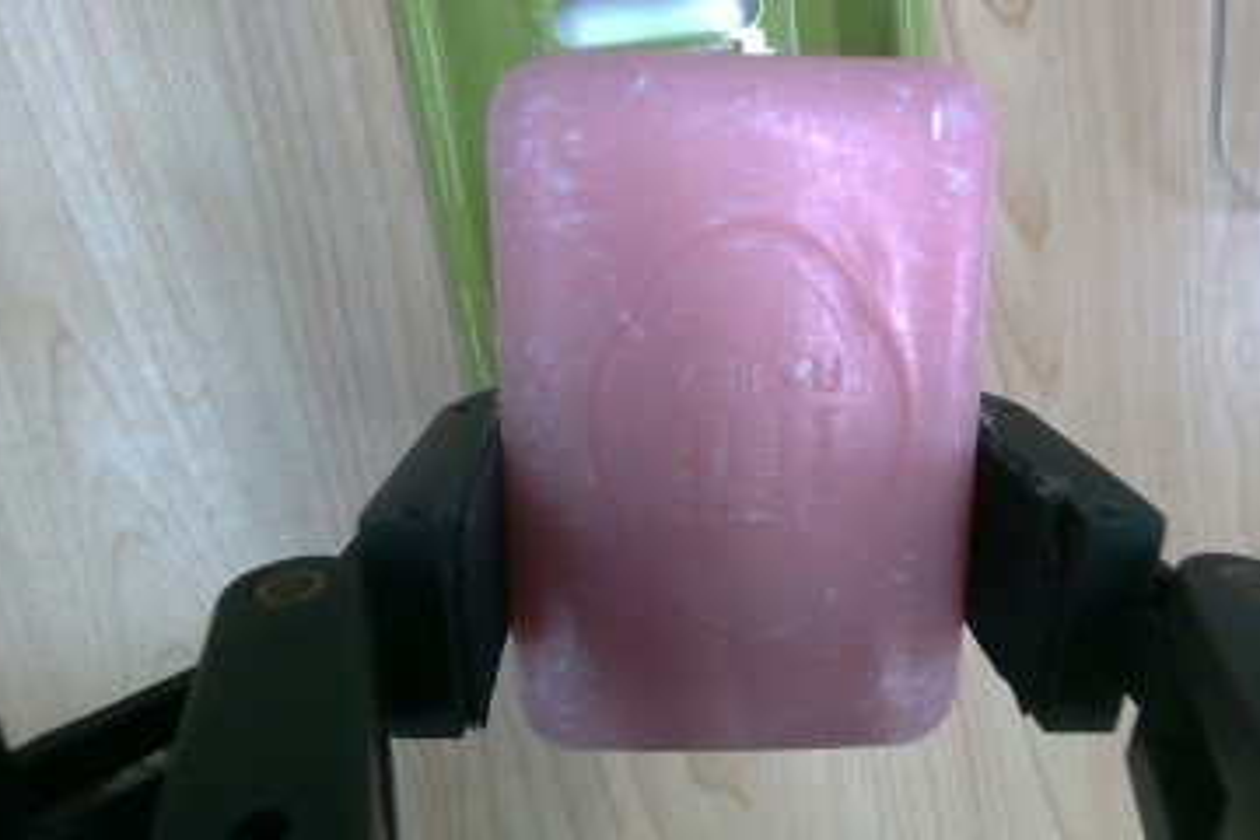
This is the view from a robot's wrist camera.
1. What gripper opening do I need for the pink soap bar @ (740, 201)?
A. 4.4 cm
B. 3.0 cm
A
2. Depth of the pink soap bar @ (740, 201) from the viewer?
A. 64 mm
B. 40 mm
A
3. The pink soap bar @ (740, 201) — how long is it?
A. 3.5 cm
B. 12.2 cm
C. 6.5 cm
C
